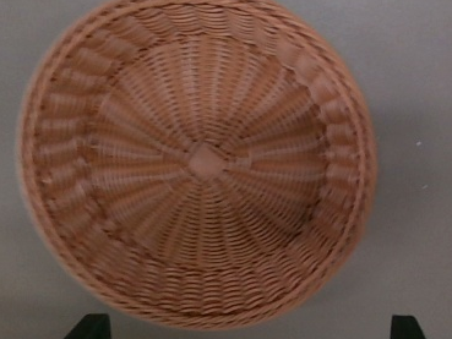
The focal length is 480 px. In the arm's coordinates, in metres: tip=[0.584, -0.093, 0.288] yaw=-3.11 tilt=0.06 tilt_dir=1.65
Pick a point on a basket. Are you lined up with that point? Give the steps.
Basket: pixel (201, 158)
Where the gripper would land: (273, 160)
Gap right in the image: about -0.064 m
Gap up in the image: about 0.002 m
Image right, in the arm's axes = (cos(yaw), sin(yaw)) = (cos(-3.11), sin(-3.11)) = (-1.000, -0.032)
Image up, in the arm's axes = (-sin(yaw), cos(yaw)) = (0.032, -1.000)
Move = gap right * image right + gap up * image up = -0.064 * (-1.000, -0.032) + 0.002 * (0.032, -1.000) = (0.064, 0.000) m
New position = tip + move = (0.584, -0.093) + (0.064, 0.000) = (0.648, -0.093) m
Distance to move = sqrt(0.064^2 + 0.000^2) = 0.064 m
Lined up (within 0.02 m)? 0.064 >= 0.02, so no
